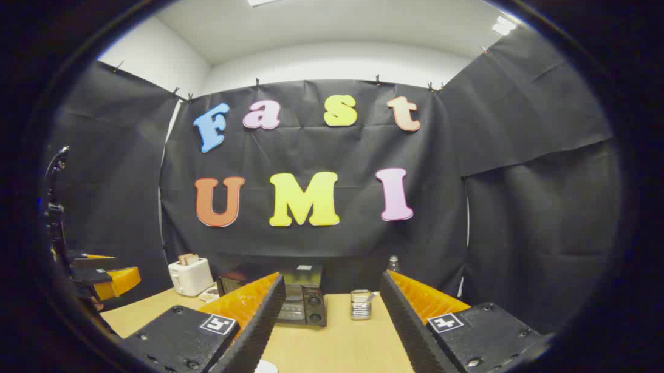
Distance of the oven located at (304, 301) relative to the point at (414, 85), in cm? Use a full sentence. The distance of the point at (414, 85) from the oven located at (304, 301) is about 153.0 centimetres.
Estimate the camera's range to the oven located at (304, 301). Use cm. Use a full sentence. The distance from the camera to the oven located at (304, 301) is 48.1 centimetres.
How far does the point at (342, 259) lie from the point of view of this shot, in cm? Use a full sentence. Looking through the camera, the point at (342, 259) is about 90.2 centimetres away.
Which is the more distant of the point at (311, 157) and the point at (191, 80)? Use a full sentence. Comparing the point at (191, 80) and the point at (311, 157), the more distant object is the point at (191, 80).
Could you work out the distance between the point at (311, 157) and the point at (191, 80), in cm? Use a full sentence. The real-world distance between the point at (311, 157) and the point at (191, 80) is approximately 162.8 centimetres.
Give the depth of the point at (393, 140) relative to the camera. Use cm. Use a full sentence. Looking through the camera, the point at (393, 140) is about 102.8 centimetres away.
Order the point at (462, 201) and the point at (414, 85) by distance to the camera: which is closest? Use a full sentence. Looking at the point at (462, 201) and the point at (414, 85), the camera sits closer to the point at (462, 201).
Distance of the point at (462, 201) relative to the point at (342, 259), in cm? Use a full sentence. The segment joining the point at (342, 259) and the point at (462, 201) has a length of 75.2 centimetres.
